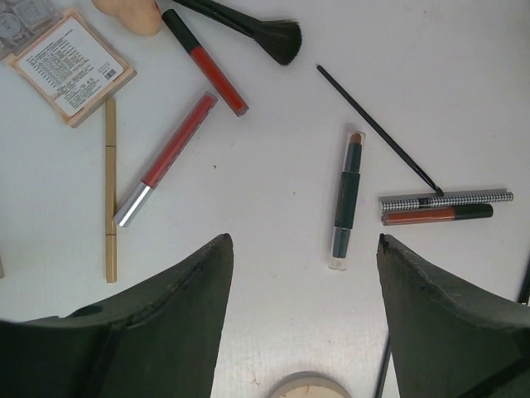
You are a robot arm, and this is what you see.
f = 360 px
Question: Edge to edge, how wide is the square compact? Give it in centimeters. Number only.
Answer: 7.1

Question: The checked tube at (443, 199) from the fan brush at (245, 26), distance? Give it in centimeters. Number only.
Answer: 23.1

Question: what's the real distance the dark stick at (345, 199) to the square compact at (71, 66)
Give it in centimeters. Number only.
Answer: 24.9

